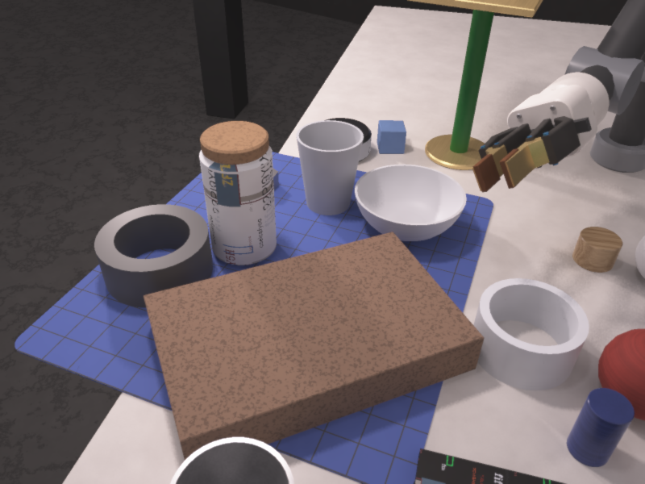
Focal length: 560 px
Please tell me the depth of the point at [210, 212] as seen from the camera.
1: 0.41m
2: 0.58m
2
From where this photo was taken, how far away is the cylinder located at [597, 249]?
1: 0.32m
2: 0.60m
2
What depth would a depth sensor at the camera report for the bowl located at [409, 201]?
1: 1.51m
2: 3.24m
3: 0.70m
3
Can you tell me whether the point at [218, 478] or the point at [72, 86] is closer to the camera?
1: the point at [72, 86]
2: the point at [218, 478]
2
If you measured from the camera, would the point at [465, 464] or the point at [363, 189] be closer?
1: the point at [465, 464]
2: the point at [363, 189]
1
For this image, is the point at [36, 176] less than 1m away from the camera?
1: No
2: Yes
1
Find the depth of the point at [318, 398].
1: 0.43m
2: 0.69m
1
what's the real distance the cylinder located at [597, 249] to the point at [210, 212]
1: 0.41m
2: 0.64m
1
